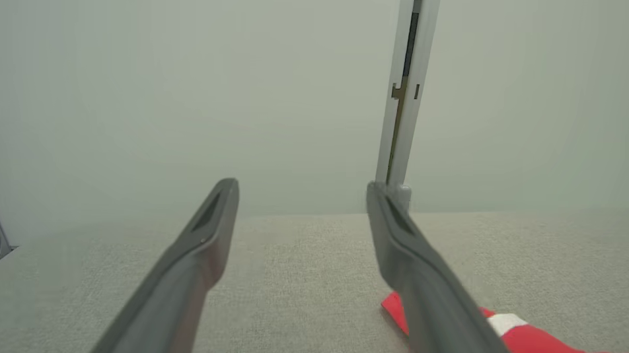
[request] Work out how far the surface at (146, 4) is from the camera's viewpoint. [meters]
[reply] 0.61 meters
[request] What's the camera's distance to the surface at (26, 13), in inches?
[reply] 23 inches
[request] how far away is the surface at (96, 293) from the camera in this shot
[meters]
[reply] 0.30 meters
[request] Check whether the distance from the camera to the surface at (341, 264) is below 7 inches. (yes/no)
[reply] No
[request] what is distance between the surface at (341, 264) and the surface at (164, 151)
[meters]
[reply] 0.56 meters
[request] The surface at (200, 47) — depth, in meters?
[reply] 0.66 meters
